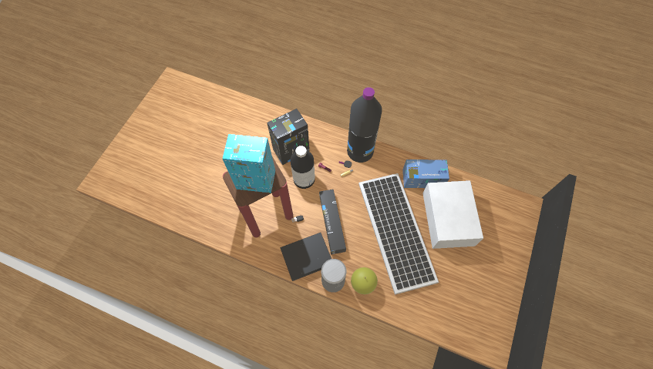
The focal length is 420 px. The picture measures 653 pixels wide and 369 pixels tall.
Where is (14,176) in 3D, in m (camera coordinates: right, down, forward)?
(-1.740, -0.043, 2.345)

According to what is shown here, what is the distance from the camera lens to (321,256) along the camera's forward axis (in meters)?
1.21

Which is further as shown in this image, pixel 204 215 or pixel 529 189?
pixel 529 189

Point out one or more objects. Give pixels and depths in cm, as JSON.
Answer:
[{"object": "can", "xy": [333, 275], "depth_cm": 109.1}, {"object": "box", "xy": [288, 135], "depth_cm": 123.6}, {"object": "bottle", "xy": [302, 168], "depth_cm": 121.2}]

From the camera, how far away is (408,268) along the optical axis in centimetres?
120.4

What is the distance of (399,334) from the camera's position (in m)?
1.99

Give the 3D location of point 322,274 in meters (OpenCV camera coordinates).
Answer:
(-0.010, 0.234, 1.093)

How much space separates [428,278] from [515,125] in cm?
165.1

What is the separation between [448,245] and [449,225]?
66mm

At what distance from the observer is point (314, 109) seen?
253.7cm

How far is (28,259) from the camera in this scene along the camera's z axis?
7.035ft

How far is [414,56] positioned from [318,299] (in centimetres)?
164.9

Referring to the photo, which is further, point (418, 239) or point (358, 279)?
point (418, 239)

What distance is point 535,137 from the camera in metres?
2.45

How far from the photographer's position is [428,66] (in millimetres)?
2678

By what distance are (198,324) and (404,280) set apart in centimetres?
123.0

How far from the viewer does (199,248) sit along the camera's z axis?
2.17 meters

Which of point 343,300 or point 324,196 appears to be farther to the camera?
point 324,196
